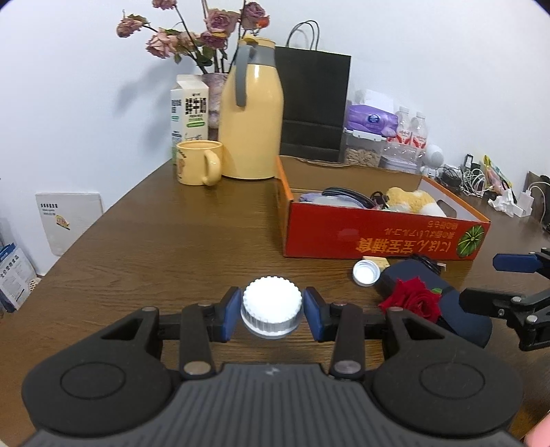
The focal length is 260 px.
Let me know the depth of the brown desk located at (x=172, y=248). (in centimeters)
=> 30.0 cm
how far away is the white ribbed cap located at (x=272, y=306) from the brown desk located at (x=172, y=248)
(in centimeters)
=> 20.3 cm
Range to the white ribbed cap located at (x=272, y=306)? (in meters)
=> 0.140 m
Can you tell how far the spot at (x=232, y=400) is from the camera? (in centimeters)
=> 4.7 cm
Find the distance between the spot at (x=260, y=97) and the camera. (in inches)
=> 18.1 in
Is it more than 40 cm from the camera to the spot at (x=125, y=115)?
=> yes
